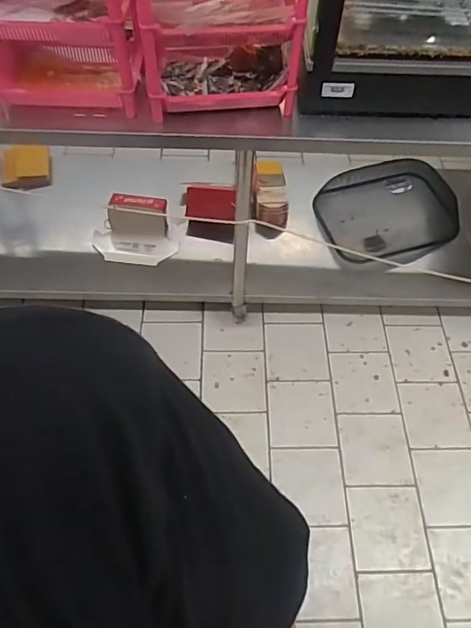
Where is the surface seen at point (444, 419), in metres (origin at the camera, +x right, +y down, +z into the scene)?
(0.622, 0.308, 1.546)

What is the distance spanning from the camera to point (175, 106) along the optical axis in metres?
0.978

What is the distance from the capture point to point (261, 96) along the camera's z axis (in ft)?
3.194

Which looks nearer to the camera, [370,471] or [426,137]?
[426,137]

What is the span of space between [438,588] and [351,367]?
0.601m

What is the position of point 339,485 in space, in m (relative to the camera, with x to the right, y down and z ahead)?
(0.287, 0.463, 1.458)

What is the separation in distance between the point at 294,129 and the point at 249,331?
0.829 metres

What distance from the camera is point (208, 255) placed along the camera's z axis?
1665 mm

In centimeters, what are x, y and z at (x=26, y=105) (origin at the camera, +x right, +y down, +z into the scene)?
(-42.7, -42.5, 100.4)

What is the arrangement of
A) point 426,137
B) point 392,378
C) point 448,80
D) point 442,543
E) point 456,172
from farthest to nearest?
point 456,172 > point 392,378 > point 442,543 > point 426,137 > point 448,80

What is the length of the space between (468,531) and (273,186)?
1.165 metres

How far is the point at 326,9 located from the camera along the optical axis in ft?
2.683

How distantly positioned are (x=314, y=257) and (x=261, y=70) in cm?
74.0

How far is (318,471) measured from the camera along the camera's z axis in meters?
1.476

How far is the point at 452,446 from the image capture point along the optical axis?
1.505 meters

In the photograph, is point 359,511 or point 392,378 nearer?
point 359,511

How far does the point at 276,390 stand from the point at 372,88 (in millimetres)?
947

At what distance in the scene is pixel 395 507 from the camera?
1.431 metres

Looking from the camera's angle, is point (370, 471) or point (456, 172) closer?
point (370, 471)

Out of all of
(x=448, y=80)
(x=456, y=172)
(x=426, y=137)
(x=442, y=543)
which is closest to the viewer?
(x=448, y=80)

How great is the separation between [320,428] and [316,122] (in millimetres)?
906

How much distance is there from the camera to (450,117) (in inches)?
39.25

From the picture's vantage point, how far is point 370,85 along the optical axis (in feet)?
3.088
